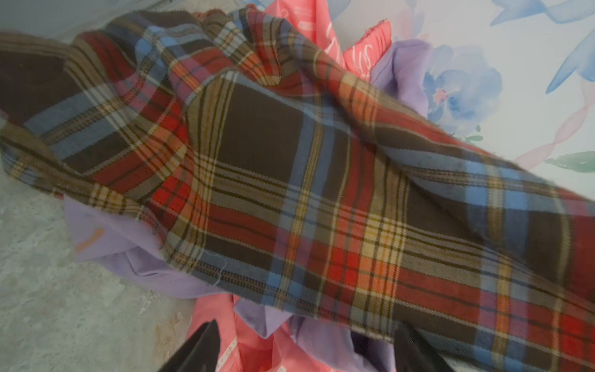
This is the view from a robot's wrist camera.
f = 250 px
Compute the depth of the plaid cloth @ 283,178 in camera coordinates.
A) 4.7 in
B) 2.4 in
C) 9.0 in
A
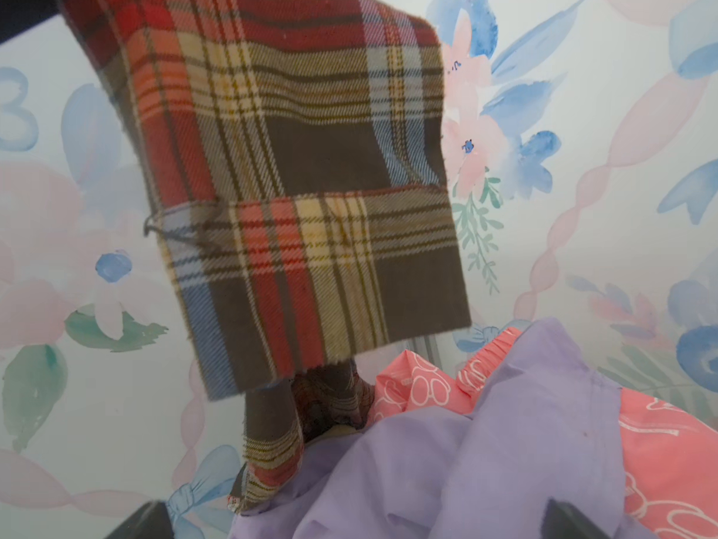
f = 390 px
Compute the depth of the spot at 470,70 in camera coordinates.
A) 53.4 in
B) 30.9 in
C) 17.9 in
C
